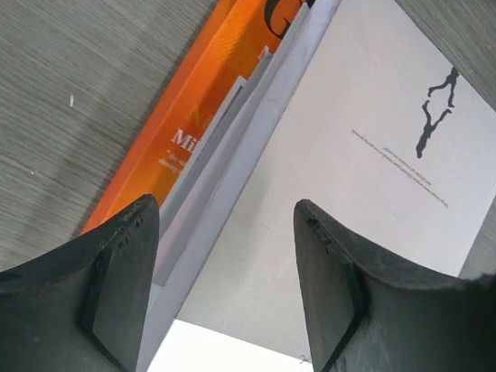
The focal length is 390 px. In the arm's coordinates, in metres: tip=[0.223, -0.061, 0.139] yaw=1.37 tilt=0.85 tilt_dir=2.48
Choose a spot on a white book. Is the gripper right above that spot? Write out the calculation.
White book: at (392, 145)
Going straight down, the gripper lands at: (153, 168)
Gap right in the image: about 0.108 m
Gap up in the image: about 0.017 m
Image right, in the arm's axes = (cos(yaw), sin(yaw)) = (cos(1.37), sin(1.37)) = (0.199, 0.980)
Image up, in the arm's axes = (-sin(yaw), cos(yaw)) = (-0.980, 0.199)
Move = gap right * image right + gap up * image up = 0.108 * (0.199, 0.980) + 0.017 * (-0.980, 0.199) = (0.005, 0.109) m
Target = tip + move = (0.223, -0.061) + (0.005, 0.109) = (0.228, 0.048) m
Distance to move = sqrt(0.005^2 + 0.109^2) = 0.109 m
Lined up (within 0.02 m)? 0.109 >= 0.02, so no
